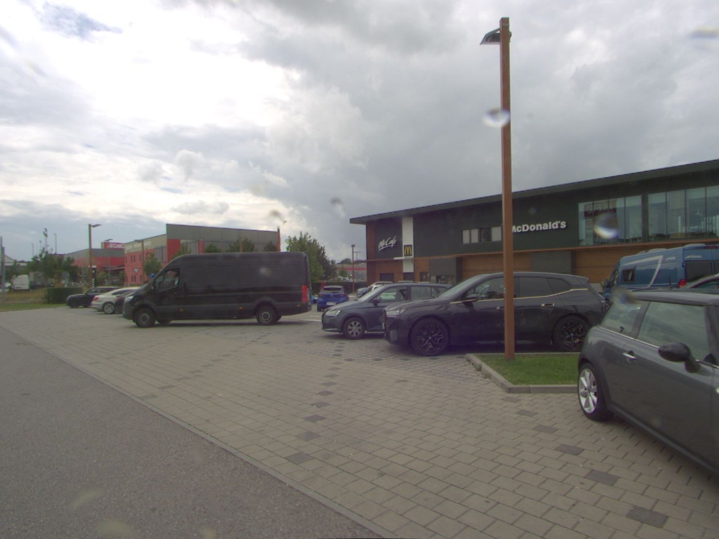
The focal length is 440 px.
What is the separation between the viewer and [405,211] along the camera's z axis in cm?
5030

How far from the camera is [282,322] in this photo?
56.5 ft

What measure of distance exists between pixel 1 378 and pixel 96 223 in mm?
31533

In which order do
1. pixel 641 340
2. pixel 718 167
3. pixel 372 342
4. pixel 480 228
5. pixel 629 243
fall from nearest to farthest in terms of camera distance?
pixel 641 340
pixel 372 342
pixel 718 167
pixel 629 243
pixel 480 228

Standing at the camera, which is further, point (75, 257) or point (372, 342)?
point (75, 257)

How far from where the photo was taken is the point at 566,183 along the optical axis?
37340 millimetres

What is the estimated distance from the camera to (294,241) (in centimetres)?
3334

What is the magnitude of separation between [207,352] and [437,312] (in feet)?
17.0

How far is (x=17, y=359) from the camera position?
912 cm

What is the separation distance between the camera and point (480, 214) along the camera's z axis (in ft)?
149

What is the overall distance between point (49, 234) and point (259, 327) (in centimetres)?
3263

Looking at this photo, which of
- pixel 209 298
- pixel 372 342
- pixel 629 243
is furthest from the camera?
pixel 629 243

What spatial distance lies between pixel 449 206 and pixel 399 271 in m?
10.7

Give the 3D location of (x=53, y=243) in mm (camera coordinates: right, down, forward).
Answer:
(-26410, -2150, 38591)

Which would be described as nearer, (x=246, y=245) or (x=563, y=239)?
(x=563, y=239)

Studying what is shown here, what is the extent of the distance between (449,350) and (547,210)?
1380 inches

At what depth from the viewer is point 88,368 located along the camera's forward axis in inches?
321

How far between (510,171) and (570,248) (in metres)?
33.3

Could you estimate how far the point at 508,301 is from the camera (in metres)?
7.71

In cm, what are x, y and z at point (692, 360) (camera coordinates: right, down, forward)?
(235, 61, 306)

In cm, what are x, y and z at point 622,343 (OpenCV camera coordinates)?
(257, 70, 425)

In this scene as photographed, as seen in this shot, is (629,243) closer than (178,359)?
No

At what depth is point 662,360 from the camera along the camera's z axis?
354cm
